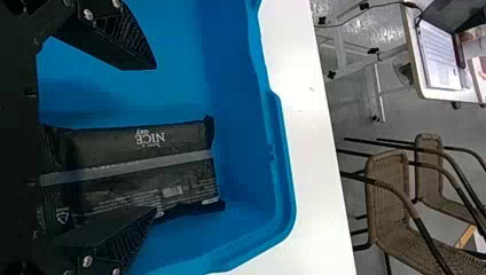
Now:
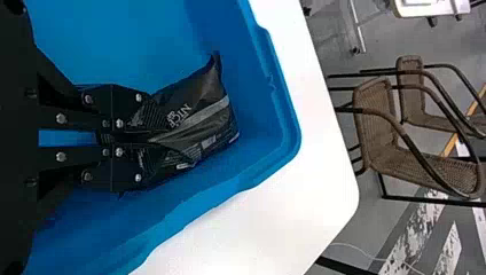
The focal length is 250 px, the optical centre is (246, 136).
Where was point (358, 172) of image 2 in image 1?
[361, 246]
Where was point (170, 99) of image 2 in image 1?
moved
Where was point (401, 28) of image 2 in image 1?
[424, 105]
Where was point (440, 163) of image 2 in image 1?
[456, 256]
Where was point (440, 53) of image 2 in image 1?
[462, 136]
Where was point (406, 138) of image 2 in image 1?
[418, 222]
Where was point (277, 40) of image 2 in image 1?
[292, 103]
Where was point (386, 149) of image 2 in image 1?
[396, 227]
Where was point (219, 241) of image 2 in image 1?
out of view
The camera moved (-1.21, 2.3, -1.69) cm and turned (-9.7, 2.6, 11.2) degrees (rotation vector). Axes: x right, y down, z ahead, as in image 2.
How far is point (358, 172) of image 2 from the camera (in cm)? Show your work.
Match in image 1: (361, 246)
Lens distortion: small
Corrected for the turn = (361, 246) rotated by (9.7, -2.6, -11.2) degrees = (356, 176)
Disparity in y = 176 - 172 = 4 px, too small to triangulate
Depth ≈ 120.3 cm
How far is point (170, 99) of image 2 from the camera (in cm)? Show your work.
Match in image 1: it moved, so can't triangulate
Depth ≈ 20.3 cm
